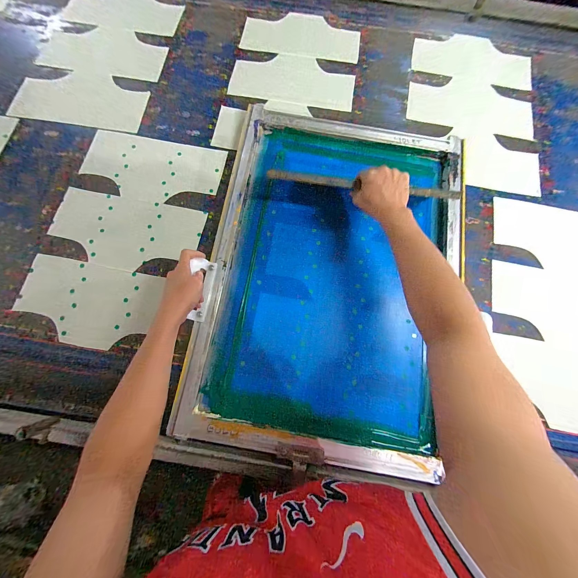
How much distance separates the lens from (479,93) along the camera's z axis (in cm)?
68.5

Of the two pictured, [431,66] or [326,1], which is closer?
[431,66]

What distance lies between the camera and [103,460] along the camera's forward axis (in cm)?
31.8

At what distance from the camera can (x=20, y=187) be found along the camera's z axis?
59.0 cm

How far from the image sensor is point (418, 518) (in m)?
0.204

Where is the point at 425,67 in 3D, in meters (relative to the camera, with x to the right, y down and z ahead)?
(0.383, -0.620, 0.710)

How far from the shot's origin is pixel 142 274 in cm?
54.7

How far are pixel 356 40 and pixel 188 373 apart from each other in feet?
3.192

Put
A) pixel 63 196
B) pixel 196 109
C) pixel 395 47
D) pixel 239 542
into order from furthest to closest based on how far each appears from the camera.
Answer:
pixel 395 47
pixel 196 109
pixel 63 196
pixel 239 542

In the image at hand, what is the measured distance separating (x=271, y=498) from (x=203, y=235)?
0.494 metres

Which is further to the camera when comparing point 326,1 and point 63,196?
point 326,1

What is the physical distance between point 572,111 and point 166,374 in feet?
3.824

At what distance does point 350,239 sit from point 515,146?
0.518m

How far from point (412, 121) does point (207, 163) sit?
0.538 metres

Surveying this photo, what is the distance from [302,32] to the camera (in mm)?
723

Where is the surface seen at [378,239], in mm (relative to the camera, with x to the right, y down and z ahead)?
(201, -111, 570)

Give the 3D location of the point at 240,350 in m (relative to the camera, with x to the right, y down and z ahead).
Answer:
(-0.099, 0.126, 0.514)

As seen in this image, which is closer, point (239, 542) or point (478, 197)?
point (239, 542)

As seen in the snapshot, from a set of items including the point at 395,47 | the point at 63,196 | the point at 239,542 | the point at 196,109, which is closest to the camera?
the point at 239,542

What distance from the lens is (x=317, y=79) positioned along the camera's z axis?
695mm

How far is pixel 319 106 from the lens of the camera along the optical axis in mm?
672

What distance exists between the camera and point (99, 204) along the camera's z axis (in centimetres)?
57.8

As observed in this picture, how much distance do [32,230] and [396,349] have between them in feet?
2.763
